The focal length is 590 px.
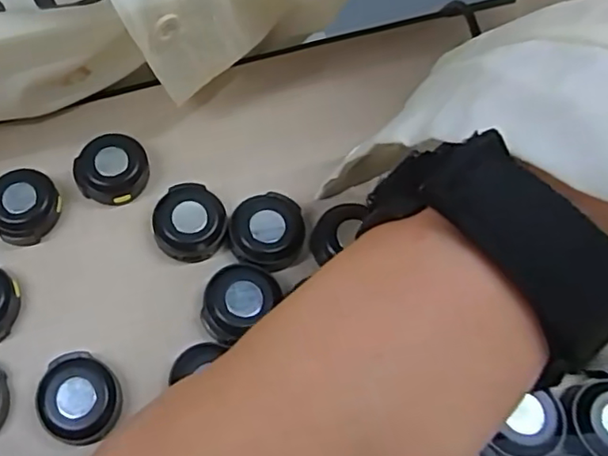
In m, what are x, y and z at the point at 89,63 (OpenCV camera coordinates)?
(-0.093, -0.072, 0.242)

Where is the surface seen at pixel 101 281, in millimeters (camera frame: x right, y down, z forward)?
(-82, 22, 226)

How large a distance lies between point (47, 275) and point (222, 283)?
7.1 centimetres

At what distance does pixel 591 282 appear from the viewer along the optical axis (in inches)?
5.61

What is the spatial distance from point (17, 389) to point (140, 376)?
46 mm

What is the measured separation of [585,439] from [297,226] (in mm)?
117

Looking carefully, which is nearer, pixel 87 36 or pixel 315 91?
pixel 87 36

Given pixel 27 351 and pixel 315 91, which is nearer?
pixel 27 351

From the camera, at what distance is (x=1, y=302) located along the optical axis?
20.3cm

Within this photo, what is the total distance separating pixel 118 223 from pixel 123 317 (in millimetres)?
40

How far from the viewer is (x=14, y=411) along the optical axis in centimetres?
19.9

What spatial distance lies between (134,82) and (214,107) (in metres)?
0.037

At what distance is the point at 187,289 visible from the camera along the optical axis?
0.745ft

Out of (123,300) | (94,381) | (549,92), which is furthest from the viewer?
(123,300)

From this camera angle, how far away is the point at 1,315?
7.97 inches

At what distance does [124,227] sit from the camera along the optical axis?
23.4 centimetres

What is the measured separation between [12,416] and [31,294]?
0.046 m

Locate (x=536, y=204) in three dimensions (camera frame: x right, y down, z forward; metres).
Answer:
(0.047, -0.005, 0.139)

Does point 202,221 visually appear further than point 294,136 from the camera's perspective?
No

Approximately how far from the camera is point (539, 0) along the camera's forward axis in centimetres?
20.3

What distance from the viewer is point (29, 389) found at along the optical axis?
0.204m

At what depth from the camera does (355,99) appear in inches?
10.53

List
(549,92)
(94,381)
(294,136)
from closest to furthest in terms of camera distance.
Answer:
(549,92) < (94,381) < (294,136)
